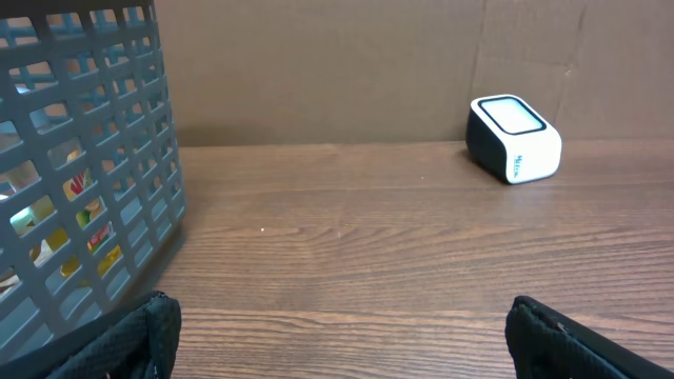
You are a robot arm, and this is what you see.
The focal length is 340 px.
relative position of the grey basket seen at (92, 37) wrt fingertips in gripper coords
16.5 cm left, 6.5 cm up, 17.8 cm forward
